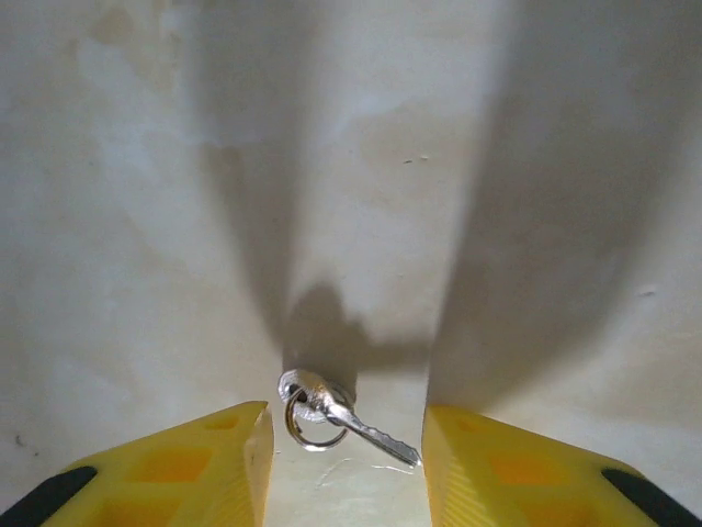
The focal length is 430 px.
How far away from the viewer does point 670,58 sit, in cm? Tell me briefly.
Depth: 7.2 cm.

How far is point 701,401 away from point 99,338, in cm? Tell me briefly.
Around 13.3 cm, point to point.

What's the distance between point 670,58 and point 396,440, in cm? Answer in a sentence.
That's roughly 8.9 cm.

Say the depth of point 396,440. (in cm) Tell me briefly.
Roughly 9.7 cm from the viewpoint.

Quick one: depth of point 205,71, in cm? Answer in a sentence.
It's about 8.9 cm away.

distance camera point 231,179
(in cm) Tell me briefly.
Depth: 9.2 cm.

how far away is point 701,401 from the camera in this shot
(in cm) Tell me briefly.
Roughly 8.2 cm.

